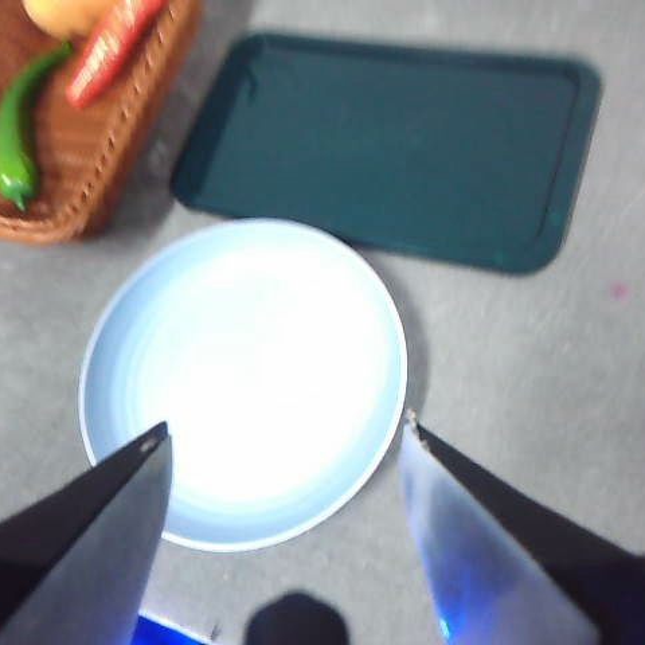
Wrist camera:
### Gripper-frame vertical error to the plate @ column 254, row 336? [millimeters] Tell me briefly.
It's 74 mm down.

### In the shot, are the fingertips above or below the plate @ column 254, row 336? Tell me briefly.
In the shot, the fingertips are below the plate @ column 254, row 336.

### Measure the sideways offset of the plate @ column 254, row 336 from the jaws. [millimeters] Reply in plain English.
21 mm left to line up with the plate @ column 254, row 336.

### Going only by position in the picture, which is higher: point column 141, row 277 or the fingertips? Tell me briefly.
In the picture, point column 141, row 277 appears higher than the fingertips.

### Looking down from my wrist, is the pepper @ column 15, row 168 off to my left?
yep

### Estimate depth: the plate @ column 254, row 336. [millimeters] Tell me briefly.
Roughly 379 mm.

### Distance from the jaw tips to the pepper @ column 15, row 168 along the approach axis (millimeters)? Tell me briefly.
Roughly 350 mm.

